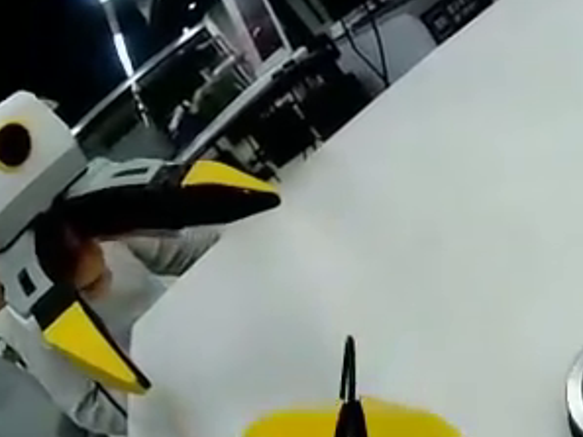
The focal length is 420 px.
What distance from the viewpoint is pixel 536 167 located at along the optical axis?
0.206 m

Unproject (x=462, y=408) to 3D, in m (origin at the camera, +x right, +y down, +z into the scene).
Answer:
(0.060, 0.070, 0.130)

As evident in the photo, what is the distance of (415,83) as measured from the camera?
506 mm

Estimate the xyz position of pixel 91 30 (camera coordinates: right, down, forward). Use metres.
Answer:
(-2.183, -1.954, 3.735)

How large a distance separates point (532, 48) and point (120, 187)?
1.275ft

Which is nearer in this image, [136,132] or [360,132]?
[360,132]

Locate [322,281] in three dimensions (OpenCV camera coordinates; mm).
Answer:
(20, 42, 273)

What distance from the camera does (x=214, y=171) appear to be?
0.196 m

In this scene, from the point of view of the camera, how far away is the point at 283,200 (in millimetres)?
470

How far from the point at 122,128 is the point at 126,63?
801 millimetres

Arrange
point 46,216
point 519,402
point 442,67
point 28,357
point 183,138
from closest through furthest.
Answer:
point 519,402 < point 46,216 < point 442,67 < point 28,357 < point 183,138

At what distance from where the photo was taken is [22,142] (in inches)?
7.32

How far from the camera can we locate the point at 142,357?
386mm

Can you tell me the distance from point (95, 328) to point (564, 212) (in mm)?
206

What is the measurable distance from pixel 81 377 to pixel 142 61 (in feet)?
15.901

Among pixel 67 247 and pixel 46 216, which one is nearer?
pixel 46 216

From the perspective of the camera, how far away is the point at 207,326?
1.122 ft

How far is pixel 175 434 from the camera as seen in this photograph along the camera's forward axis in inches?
9.48

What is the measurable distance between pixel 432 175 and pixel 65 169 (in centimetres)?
24.2

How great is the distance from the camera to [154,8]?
0.824 m

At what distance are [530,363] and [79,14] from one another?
4.453 metres

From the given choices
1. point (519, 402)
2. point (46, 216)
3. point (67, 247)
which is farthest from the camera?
point (67, 247)

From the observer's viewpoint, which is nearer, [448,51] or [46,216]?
[46,216]
